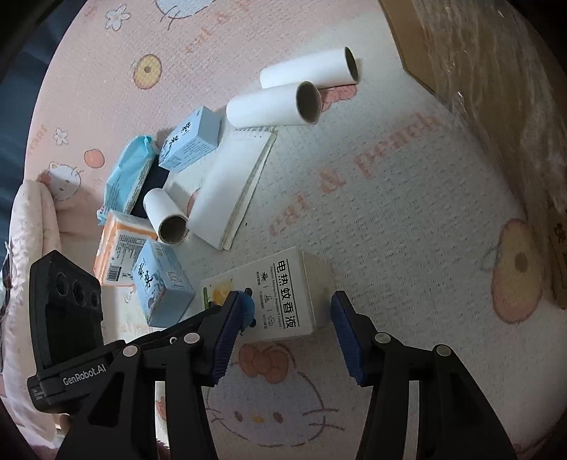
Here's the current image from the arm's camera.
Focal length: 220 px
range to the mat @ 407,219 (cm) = 12.3
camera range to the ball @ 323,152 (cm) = Not in this picture
